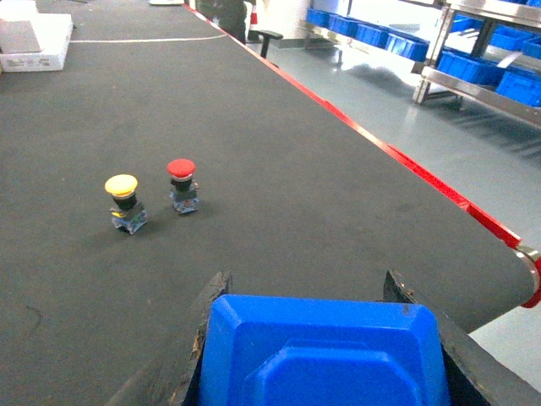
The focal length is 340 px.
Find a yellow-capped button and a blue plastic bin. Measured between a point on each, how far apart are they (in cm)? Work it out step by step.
Yellow-capped button: at (125, 202), depth: about 45.4 cm
Blue plastic bin: at (321, 356), depth: about 5.9 cm
Gap in the image plane: about 21.3 cm
Depth gap = 45.4 - 5.9 = 39.5 cm
Distance = sqrt(gap in the image plane^2 + depth gap^2) = sqrt(21.3^2 + 39.5^2) = 44.9 cm
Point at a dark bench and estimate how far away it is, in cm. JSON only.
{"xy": [279, 161], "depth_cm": 67.8}
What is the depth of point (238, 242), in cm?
49.0
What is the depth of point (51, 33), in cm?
109.2
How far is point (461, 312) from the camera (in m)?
0.45
